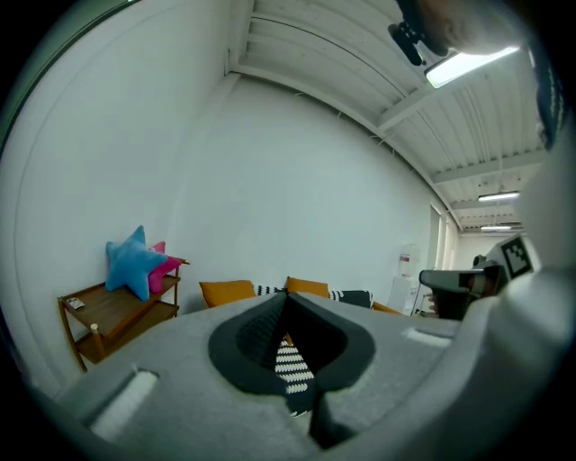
(1) what is distance between the cushions at (229, 291) and the spot at (231, 291)
Give it in metres. Number only.
Solution: 0.02
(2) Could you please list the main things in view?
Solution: Star-shaped cushions, wooden shelf cart, orange cushions, black-and-white patterned fabric, ceiling lights, gripper
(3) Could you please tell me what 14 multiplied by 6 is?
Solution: 14 multiplied by 6 is 84.
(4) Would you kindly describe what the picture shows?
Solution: A wide-angle view past a gripper shows a white-walled room with star-shaped cushions on a wooden cart, orange cushions and patterned fabric further along, and part of a person at the upper right.
(5) Which of these is closer to the viewer: the cushions at (229, 291) or the spot at (377, 129)?
Solution: cushions at (229, 291)
(6) Tell me the distance from the camera to the spot at (354, 148). Give it in metres. Number only.
Solution: 1.43
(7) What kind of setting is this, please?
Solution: It is an indoor room with plain white walls and a white ribbed ceiling.
